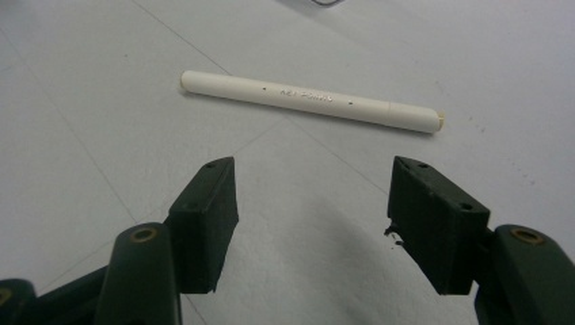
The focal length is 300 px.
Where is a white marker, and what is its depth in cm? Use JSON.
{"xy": [312, 100], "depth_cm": 16.0}
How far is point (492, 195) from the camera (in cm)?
13.8
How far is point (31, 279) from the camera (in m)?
0.12
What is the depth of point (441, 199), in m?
0.07
